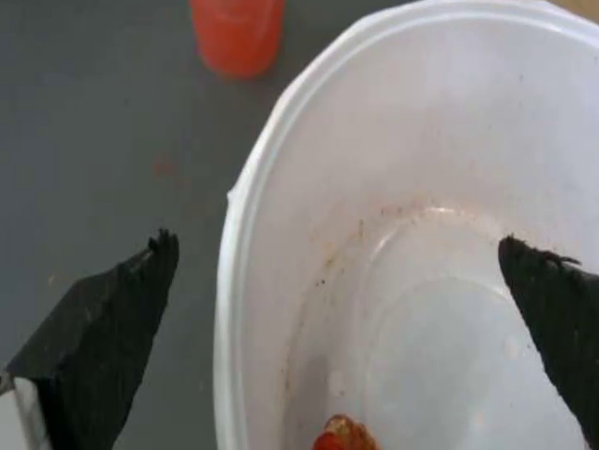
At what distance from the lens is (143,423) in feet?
0.58

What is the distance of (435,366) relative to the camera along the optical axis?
200 mm

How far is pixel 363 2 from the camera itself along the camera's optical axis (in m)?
0.31

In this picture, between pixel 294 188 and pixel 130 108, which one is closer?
pixel 294 188

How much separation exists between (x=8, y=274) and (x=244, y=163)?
0.13m

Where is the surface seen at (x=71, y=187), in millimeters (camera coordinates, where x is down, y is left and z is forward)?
(-15, 128, 225)

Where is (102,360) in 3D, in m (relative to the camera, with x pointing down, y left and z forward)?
(0.021, 0.041, 0.082)

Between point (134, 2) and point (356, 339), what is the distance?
0.783 ft

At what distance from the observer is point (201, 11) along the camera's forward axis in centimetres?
24.2

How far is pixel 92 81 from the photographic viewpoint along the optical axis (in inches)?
10.13

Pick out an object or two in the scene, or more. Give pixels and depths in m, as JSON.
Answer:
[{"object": "white bowl", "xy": [488, 158], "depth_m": 0.207}]

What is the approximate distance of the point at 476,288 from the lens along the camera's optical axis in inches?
8.62

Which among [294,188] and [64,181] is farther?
[64,181]

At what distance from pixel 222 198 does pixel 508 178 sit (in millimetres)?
157

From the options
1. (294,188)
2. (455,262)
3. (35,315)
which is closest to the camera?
(294,188)

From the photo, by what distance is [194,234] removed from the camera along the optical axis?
0.22 m

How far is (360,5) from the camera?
1.025ft

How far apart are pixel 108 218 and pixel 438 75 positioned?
0.586 feet
